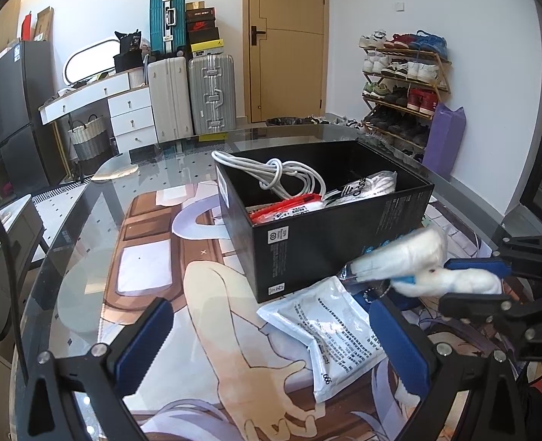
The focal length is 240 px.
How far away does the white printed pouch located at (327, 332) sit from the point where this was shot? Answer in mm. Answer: 141 millimeters
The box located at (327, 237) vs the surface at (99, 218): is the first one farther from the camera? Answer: no
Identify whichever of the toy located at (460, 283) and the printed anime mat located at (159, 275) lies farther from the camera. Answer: the printed anime mat
